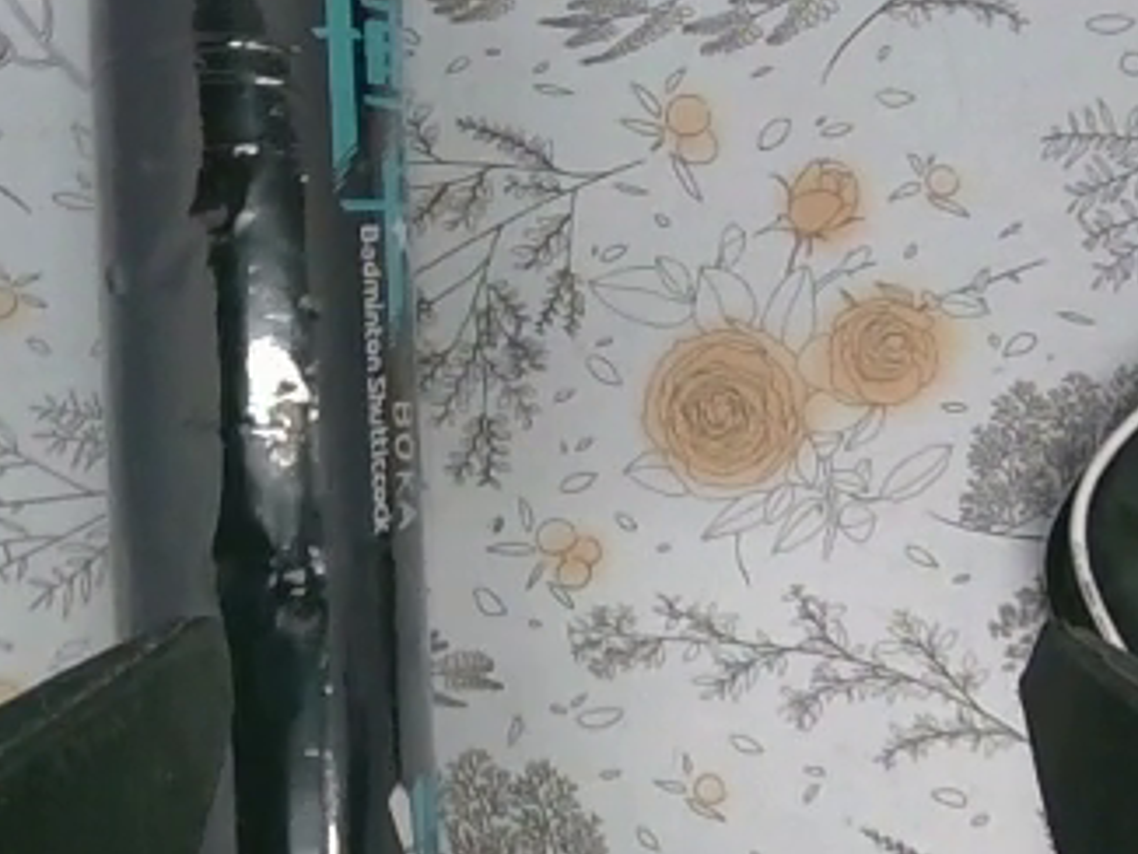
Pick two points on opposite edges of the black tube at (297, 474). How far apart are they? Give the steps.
Actual size ≈ 6.1 cm
Opposite edges: (118, 482), (415, 469)
Size in the image = √((415 - 118)² + (482 - 469)²) = 297 px
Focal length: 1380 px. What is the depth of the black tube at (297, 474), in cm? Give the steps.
Distance = focal length × actual size / size in the image = 1380 × 6.1 / 297 = 28.3 cm
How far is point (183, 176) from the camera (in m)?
0.272
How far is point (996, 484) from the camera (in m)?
0.334
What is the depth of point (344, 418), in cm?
27.7
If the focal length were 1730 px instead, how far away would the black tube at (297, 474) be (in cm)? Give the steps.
Distance = focal length × actual size / size in the image = 1730 × 6.1 / 297 = 35.5 cm
